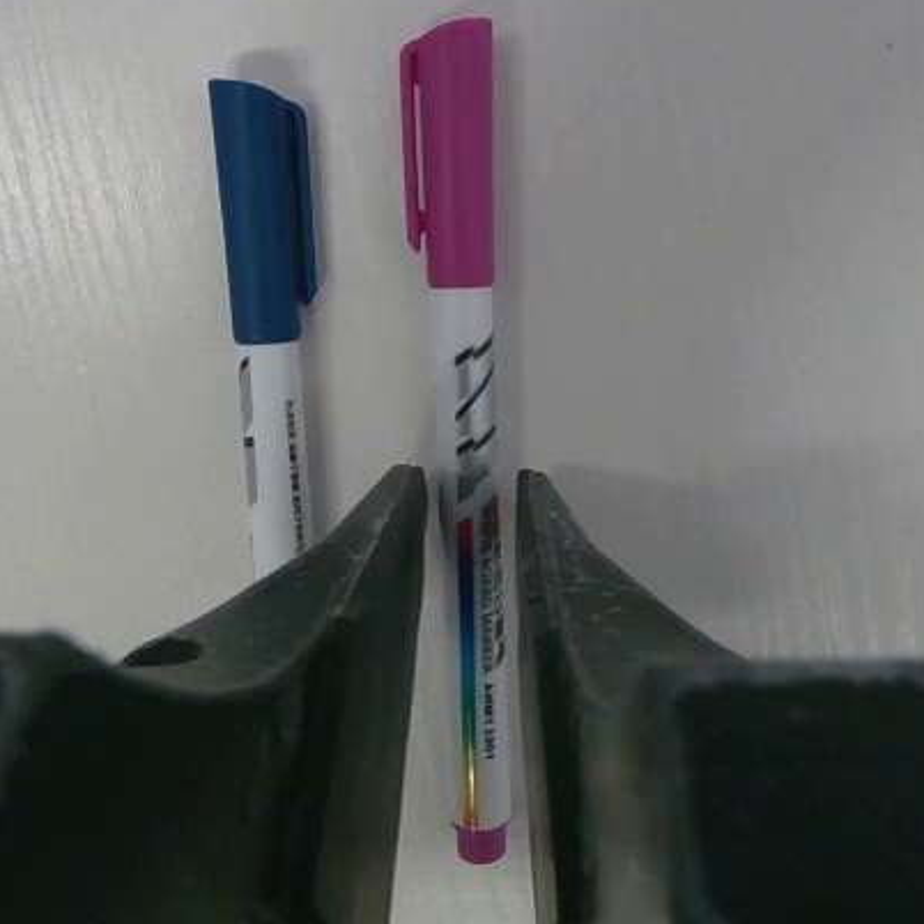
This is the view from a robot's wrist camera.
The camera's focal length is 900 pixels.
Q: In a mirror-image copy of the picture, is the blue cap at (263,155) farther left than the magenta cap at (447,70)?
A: no
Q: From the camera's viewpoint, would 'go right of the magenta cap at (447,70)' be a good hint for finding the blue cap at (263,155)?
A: no
